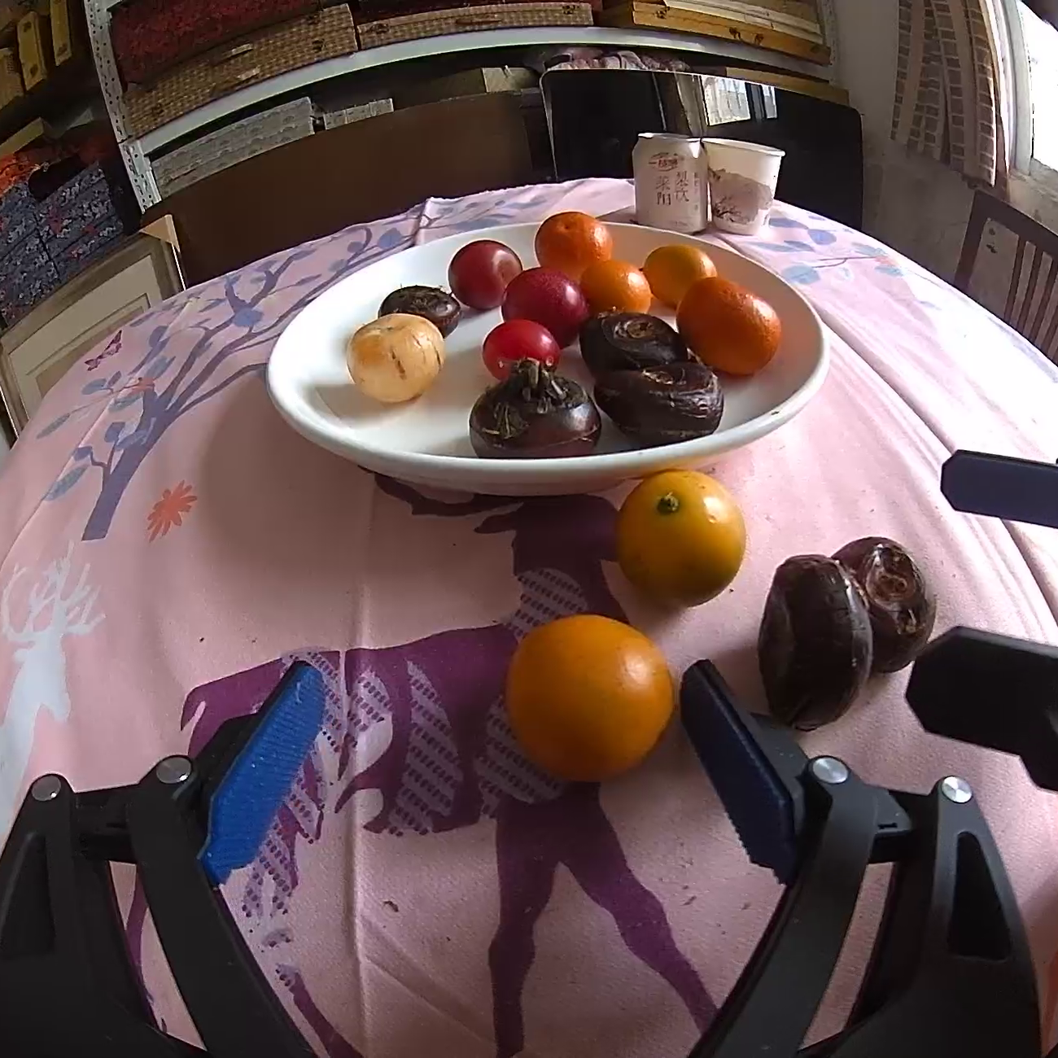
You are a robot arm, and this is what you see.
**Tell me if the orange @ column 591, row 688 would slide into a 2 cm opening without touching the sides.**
No

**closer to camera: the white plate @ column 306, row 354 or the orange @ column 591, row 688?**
I'd say the orange.

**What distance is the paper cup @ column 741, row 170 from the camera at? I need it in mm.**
Approximately 295 mm.

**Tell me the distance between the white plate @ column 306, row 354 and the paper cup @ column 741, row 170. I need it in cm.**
About 36.8 cm.

